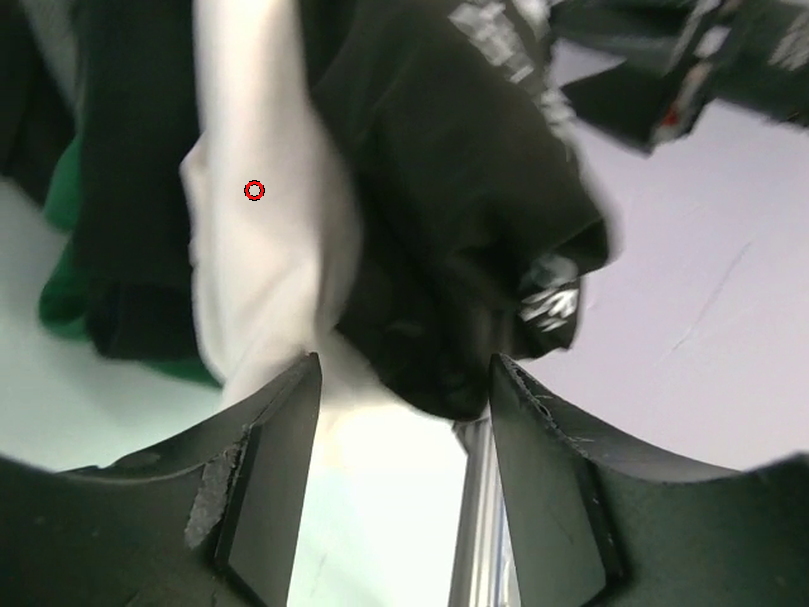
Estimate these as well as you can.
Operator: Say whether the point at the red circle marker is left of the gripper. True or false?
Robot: true
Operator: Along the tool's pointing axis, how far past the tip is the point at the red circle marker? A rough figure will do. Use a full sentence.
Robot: Depth-wise, along the approach, the point at the red circle marker lies in front of the fingers by 3cm.
